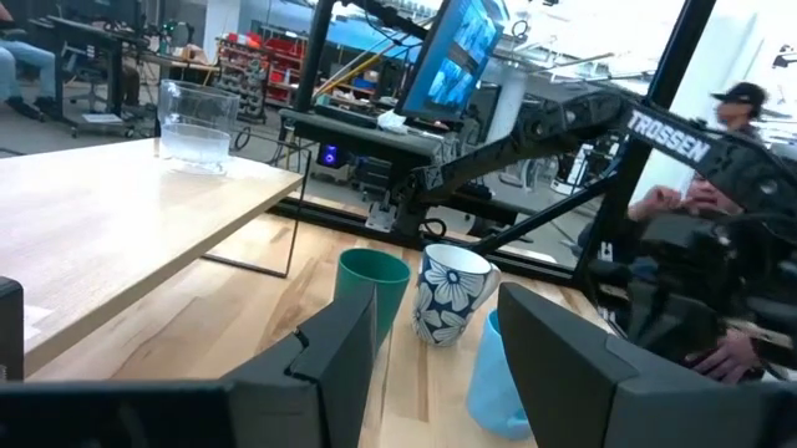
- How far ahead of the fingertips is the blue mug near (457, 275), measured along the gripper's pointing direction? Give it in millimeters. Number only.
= 325
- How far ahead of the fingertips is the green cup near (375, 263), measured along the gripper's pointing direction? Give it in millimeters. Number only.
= 323
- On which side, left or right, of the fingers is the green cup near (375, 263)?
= left
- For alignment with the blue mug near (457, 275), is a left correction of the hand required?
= No.
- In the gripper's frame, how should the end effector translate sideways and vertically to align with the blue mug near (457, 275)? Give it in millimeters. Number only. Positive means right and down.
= 53, 156
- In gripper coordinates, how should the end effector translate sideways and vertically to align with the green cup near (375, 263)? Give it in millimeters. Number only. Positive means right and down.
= -42, 139
